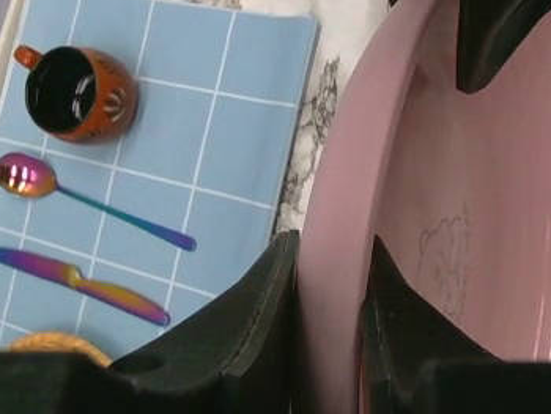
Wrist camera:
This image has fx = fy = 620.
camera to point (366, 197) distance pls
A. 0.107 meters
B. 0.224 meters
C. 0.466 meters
A
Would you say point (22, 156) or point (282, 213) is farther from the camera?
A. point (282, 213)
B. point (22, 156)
B
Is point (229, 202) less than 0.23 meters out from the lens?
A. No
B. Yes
A
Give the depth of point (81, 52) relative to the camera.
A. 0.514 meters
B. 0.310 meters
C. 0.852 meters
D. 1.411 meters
A
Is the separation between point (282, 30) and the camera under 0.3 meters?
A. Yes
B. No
B
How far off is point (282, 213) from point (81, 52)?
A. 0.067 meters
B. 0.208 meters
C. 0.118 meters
B
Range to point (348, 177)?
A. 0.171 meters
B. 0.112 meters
B
